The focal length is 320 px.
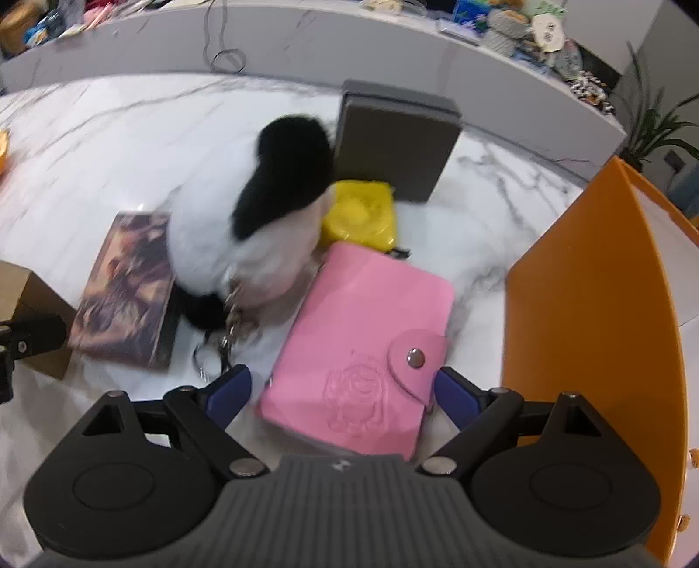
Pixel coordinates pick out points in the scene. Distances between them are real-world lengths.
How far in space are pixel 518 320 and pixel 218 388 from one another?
0.545ft

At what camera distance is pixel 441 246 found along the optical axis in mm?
214

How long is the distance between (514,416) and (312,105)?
0.975ft

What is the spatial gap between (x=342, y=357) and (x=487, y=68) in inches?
44.33

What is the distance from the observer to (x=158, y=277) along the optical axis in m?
0.15

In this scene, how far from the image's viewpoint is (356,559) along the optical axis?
34mm

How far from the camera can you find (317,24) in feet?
2.62

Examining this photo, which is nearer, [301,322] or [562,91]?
[301,322]

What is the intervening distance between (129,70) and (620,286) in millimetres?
1676

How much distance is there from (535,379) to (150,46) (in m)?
1.54

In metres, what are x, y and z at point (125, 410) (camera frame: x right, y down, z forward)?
(-0.061, 0.032, 0.072)

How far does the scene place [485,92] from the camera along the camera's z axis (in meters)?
0.89

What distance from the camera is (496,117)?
96.3 centimetres

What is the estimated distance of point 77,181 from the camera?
0.20m

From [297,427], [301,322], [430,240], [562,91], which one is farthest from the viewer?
[562,91]

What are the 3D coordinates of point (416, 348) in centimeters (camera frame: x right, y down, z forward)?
(3.4, 2.5, 15.4)

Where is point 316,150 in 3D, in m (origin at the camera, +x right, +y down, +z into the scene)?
(-0.010, -0.054, 0.114)

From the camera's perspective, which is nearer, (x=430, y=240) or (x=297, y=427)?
(x=297, y=427)

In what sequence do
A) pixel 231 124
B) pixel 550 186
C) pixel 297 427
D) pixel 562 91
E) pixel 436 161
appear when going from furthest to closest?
1. pixel 562 91
2. pixel 550 186
3. pixel 231 124
4. pixel 436 161
5. pixel 297 427

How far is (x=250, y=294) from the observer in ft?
0.43

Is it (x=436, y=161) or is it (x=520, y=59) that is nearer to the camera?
(x=436, y=161)

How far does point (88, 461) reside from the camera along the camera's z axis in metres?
0.04

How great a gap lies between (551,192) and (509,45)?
973mm
